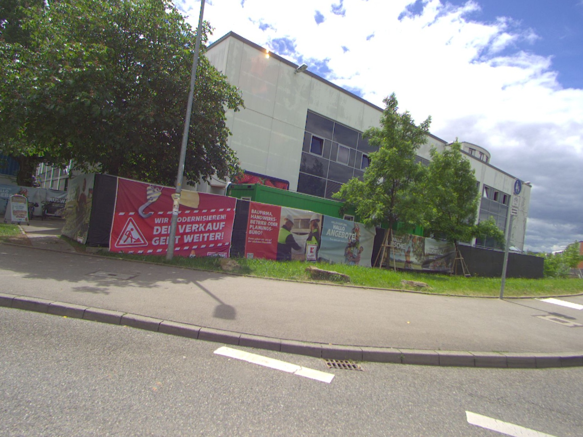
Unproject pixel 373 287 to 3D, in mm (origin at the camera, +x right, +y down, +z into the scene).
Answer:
(2044, 1674, 9058)

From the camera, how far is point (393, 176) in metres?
15.9

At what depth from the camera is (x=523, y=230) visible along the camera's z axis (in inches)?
1750

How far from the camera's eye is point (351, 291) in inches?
330

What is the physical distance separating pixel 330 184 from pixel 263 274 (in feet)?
49.2

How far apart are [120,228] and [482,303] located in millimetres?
9564

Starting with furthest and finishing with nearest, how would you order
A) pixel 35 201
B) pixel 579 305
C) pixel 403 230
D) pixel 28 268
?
pixel 35 201 > pixel 403 230 > pixel 579 305 > pixel 28 268

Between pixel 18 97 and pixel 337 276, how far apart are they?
28.3ft

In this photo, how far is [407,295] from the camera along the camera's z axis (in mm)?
8836

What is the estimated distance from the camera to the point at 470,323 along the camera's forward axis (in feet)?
21.5

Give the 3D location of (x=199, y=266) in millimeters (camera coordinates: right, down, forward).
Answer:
(-2335, 1173, 9025)

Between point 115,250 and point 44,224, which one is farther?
point 44,224

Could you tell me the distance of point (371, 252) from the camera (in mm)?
16357

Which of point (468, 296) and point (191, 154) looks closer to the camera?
point (468, 296)

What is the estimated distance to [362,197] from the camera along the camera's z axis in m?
15.8

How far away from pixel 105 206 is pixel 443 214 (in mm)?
17113

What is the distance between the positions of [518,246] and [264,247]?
4207cm

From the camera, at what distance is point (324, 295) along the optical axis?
24.3ft

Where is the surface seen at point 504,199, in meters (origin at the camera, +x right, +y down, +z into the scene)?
(25.00, -2.07, 43.63)

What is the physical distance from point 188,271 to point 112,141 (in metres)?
3.58

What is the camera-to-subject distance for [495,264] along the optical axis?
24.7 meters

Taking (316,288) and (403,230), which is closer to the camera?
(316,288)

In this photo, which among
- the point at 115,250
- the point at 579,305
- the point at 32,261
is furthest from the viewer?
the point at 579,305
